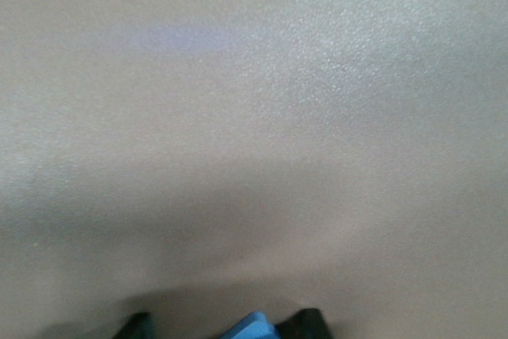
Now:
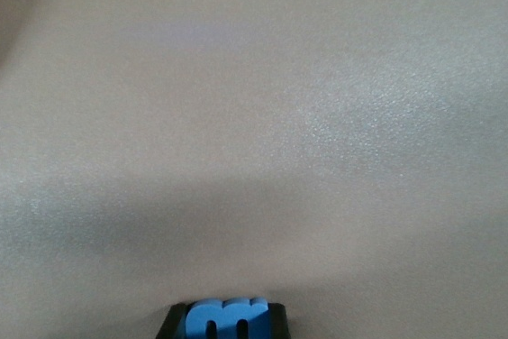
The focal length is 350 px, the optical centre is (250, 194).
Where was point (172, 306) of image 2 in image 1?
on the gripper
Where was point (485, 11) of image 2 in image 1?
out of view
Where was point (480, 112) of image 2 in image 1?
out of view
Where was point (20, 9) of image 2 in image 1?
out of view
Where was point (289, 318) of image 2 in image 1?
on the gripper
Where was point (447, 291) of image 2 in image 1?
out of view
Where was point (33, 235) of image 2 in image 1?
out of view
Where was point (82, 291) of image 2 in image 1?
out of view
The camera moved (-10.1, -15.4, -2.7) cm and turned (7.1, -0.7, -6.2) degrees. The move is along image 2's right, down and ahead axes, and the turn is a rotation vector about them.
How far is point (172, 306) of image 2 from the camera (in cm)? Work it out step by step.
Same point in image 1: it moves with the camera, so can't triangulate
Depth ~ 15.5 cm
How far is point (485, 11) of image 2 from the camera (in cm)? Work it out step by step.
Same point in image 1: out of view, so can't triangulate
Depth ~ 15.1 cm
